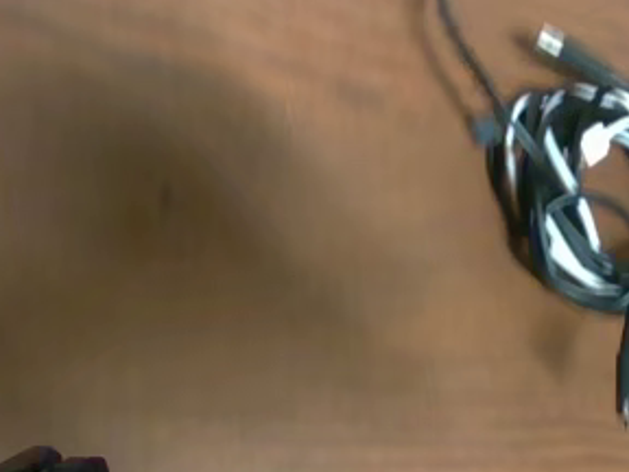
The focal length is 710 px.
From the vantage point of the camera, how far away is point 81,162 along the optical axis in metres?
0.267

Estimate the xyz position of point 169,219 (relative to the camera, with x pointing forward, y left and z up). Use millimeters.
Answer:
(268, 51, 6)

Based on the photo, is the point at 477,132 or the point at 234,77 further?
the point at 477,132

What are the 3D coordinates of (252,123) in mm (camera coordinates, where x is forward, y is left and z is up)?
(292, 23, 45)

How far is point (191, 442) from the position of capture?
0.245 meters

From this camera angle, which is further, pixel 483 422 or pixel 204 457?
pixel 483 422

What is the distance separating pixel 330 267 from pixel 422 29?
0.428 feet

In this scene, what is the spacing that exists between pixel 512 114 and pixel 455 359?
11.5 cm

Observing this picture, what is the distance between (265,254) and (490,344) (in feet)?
0.327

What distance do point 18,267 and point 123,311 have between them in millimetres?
35

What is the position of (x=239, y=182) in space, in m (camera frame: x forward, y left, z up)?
(0.281, 0.028, 0.020)

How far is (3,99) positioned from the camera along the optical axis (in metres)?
0.267

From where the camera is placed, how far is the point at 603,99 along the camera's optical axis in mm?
325

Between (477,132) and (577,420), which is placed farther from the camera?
(477,132)

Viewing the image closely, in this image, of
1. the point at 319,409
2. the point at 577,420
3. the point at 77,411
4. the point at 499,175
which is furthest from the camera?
the point at 499,175

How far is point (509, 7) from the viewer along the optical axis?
0.356 metres

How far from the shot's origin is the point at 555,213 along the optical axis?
29.2 cm

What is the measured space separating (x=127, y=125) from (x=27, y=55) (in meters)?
0.042

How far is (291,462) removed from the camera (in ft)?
0.824

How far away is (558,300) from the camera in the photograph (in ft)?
1.001

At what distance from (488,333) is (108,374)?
0.146 meters

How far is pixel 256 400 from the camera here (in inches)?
10.03

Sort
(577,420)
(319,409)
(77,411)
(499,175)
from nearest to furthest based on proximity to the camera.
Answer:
(77,411)
(319,409)
(577,420)
(499,175)
